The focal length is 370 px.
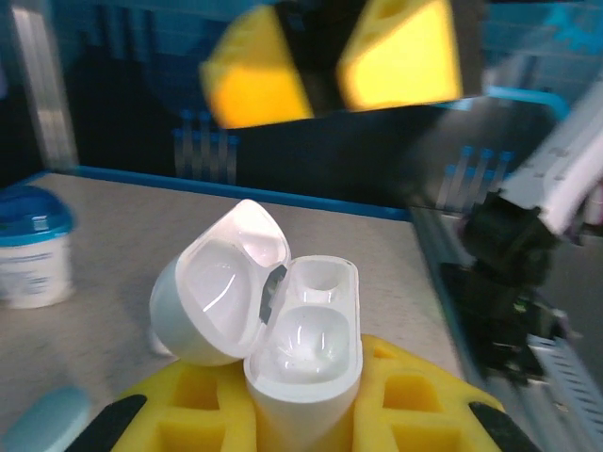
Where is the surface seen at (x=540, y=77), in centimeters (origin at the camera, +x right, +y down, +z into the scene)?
(40.3, -24.9, 61.1)

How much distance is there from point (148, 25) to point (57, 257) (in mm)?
468

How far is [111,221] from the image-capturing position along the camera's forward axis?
1.883ft

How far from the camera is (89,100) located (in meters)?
0.714

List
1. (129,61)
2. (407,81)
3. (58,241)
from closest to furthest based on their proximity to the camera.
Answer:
(407,81), (58,241), (129,61)

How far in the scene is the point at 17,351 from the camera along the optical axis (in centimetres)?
34.6

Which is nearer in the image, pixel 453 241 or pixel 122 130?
pixel 453 241

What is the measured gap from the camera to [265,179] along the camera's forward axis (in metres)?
0.751

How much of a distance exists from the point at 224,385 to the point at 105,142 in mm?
815

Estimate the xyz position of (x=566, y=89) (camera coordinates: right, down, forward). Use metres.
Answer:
(0.450, -0.230, 0.615)

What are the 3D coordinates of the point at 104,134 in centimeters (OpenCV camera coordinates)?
(-40.4, -18.7, 74.4)

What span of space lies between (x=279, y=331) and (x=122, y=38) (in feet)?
2.474

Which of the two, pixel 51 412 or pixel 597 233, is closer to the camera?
pixel 51 412

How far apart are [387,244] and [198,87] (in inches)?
17.66

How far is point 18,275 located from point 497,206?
504 mm

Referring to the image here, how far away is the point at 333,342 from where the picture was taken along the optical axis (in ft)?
0.234

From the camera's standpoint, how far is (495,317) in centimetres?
42.6

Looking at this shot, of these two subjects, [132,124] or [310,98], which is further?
[132,124]

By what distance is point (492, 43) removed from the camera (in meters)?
0.597

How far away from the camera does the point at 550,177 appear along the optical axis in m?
0.368

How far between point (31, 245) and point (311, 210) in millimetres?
432

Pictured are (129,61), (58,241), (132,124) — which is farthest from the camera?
(132,124)

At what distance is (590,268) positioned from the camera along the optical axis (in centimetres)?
59.4
